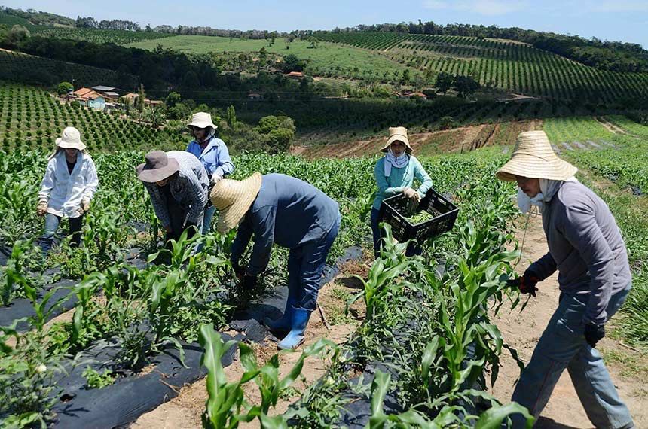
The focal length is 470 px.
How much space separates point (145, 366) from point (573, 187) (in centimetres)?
299

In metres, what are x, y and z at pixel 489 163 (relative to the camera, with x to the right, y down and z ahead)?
(5.35, -1.64, 15.09)

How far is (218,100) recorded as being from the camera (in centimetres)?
7688

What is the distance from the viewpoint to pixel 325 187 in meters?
8.34

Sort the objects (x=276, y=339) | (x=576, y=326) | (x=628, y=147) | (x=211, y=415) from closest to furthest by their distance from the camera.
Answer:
1. (x=211, y=415)
2. (x=576, y=326)
3. (x=276, y=339)
4. (x=628, y=147)

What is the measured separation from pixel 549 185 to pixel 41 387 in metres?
3.15

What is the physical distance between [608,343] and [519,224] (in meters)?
4.90

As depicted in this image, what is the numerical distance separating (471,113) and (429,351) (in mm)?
63155

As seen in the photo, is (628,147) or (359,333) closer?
(359,333)

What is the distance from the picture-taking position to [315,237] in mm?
3689

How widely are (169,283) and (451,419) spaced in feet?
6.55

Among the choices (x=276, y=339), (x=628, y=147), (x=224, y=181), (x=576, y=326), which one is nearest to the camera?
(x=576, y=326)

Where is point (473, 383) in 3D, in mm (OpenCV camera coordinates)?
(965, 1091, 3010)

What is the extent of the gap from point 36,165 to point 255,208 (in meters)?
6.28

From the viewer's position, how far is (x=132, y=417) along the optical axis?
2.86m

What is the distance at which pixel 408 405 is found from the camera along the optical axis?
3002 mm

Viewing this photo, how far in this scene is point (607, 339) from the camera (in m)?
4.56

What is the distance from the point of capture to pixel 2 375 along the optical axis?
252cm

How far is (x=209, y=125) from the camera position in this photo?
17.1 ft

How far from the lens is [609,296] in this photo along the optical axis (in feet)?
8.43

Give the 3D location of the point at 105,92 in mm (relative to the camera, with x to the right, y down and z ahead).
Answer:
(-35360, -19726, 75625)

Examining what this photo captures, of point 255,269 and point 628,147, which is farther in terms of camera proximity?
point 628,147

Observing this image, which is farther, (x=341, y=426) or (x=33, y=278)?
(x=33, y=278)
